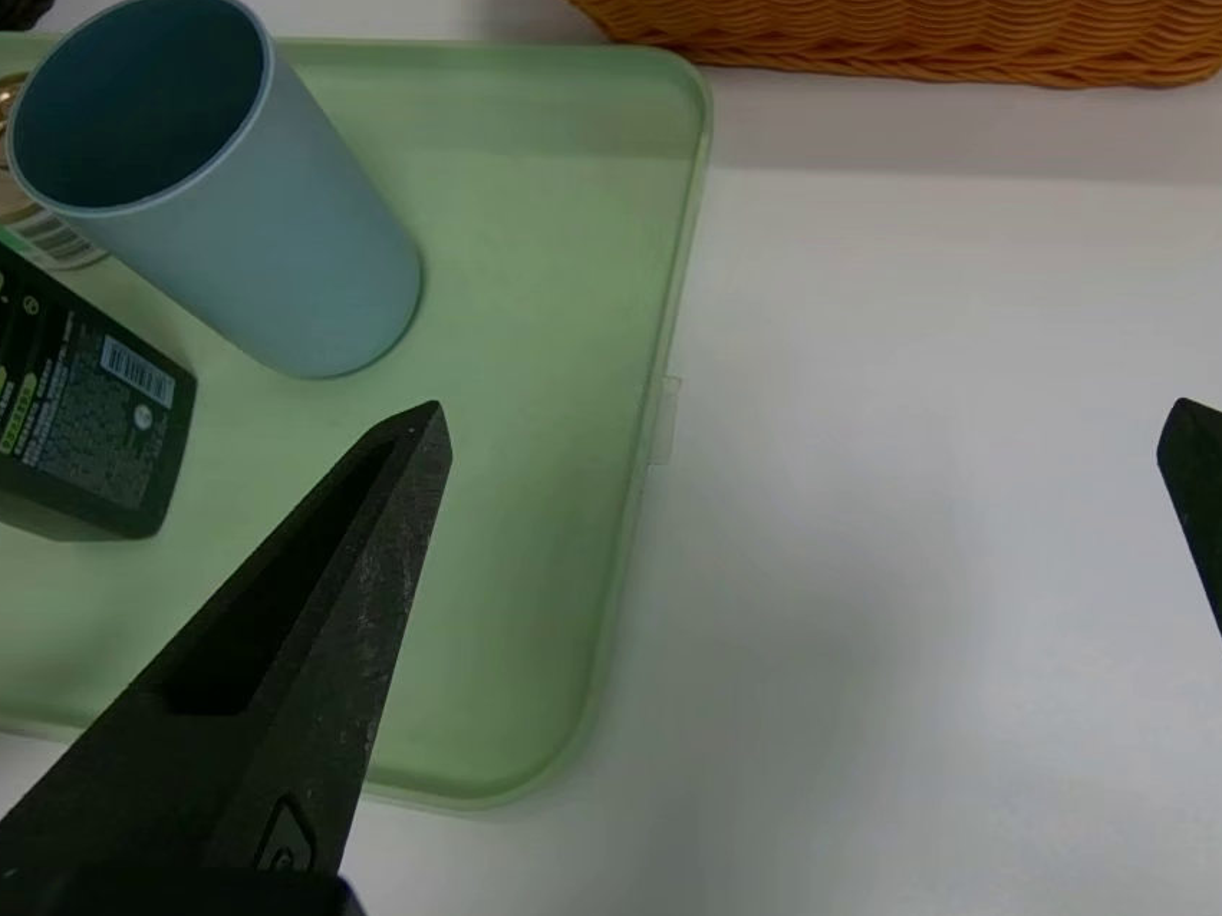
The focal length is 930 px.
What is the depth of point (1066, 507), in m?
0.27
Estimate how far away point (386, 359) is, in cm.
32.1
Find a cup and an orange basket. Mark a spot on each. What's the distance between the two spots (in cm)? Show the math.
Cup: pixel (276, 194), depth ≈ 24.2 cm
Orange basket: pixel (1067, 17), depth ≈ 28.6 cm
Difference in the image plane ≈ 23.4 cm
Depth difference = 28.6 - 24.2 = 4.4 cm
Total distance = √(difference in the image plane² + depth difference²) = √(23.4² + 4.4²) = 23.8 cm
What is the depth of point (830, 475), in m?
0.29
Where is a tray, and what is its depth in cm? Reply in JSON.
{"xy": [532, 144], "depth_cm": 34.6}
